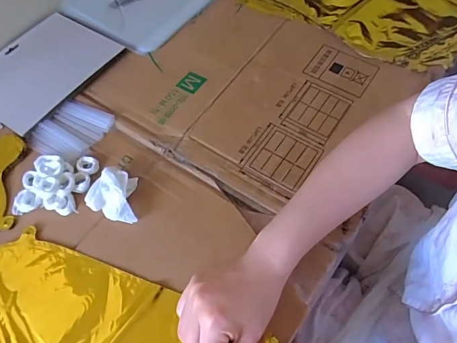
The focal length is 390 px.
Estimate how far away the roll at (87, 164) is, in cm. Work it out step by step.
Edges: (75, 165), (99, 165)
Real size ≈ 3.0 cm
Size in pixels = 99 - 75 = 24 px
Depth = focal length × real size / size in pixels = 390 × 3.0 / 24 = 48.8 cm
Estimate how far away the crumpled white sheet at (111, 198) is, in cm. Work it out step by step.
Edges: (111, 166), (111, 221)
Real size ≈ 6.2 cm
Size in pixels = 221 - 166 = 55 px
Depth = focal length × real size / size in pixels = 390 × 6.2 / 55 = 44.0 cm
